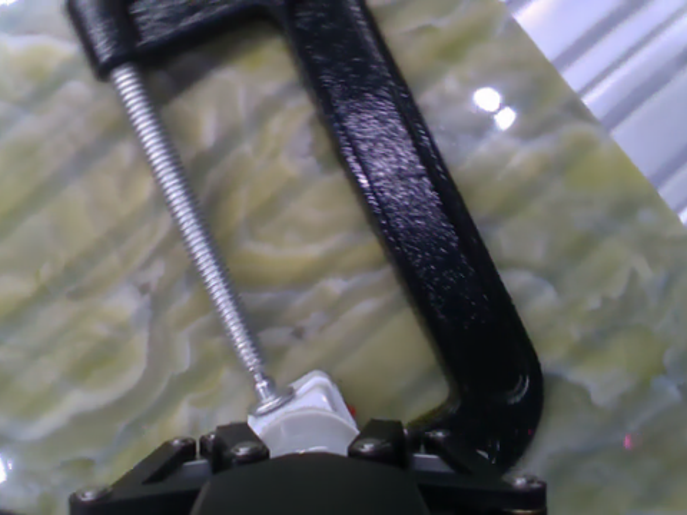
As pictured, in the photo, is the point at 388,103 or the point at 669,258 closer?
the point at 388,103

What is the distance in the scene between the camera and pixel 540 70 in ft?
1.099

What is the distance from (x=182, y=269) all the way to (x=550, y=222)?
0.188 metres

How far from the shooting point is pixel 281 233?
1.071 ft

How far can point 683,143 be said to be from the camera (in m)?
0.341

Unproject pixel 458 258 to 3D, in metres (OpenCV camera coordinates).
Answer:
(0.056, 0.000, 0.317)

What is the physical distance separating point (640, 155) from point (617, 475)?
0.164 m

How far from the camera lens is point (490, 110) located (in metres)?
0.333

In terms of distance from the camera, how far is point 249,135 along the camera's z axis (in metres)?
0.325

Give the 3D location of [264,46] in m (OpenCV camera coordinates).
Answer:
(-0.040, -0.107, 0.325)

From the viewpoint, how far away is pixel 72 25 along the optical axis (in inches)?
12.01

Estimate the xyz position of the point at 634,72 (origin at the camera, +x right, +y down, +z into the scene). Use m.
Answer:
(0.150, -0.095, 0.339)

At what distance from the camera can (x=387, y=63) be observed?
318 mm

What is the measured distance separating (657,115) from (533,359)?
14.3cm

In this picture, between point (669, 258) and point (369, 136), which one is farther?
point (669, 258)

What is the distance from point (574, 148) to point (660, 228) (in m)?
0.060

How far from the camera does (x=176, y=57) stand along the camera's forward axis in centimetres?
32.3

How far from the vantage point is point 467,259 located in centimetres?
31.8

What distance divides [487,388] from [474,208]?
0.090 meters

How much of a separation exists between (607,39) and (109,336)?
29.5cm
